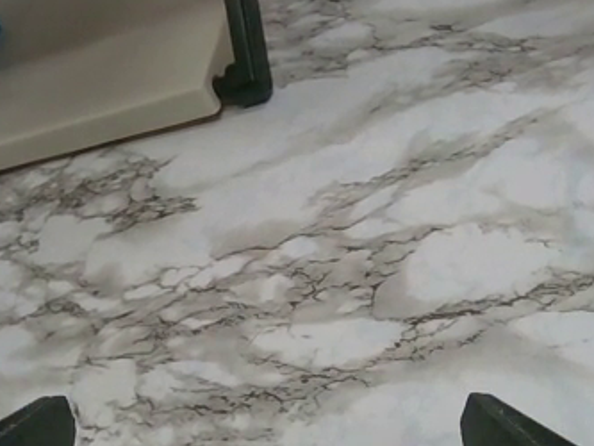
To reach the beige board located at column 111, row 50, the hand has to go left.
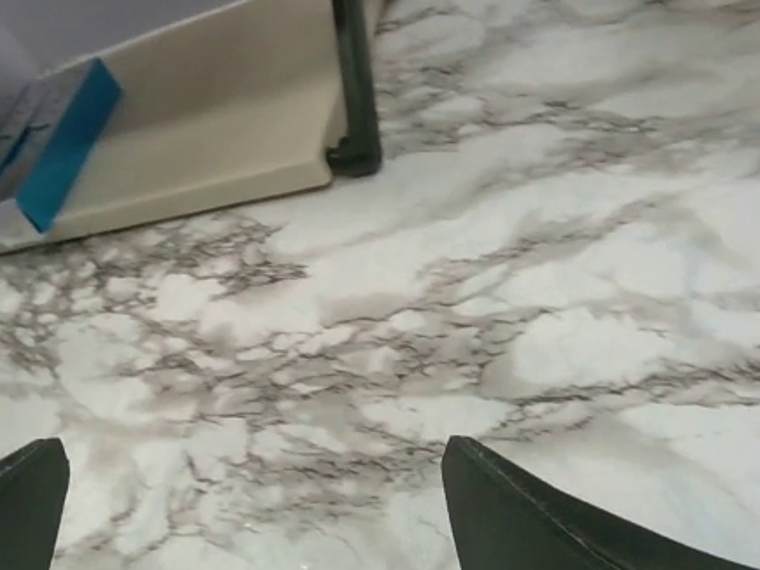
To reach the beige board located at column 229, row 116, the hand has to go left.
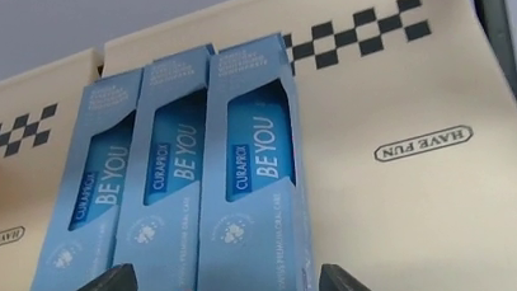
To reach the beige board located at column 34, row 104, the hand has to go left.
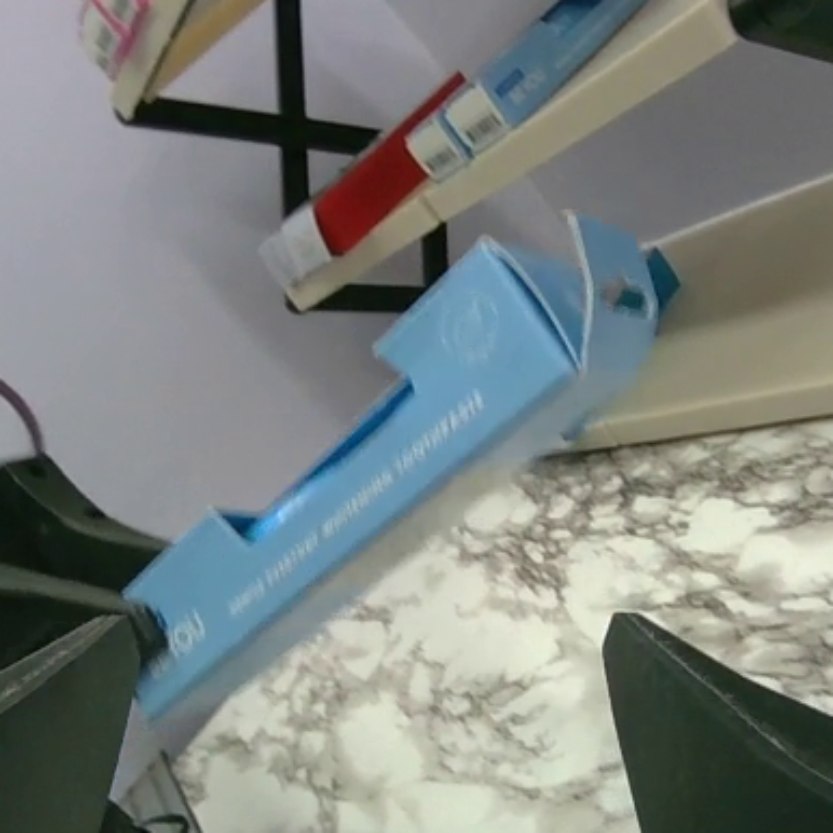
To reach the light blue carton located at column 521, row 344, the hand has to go right.
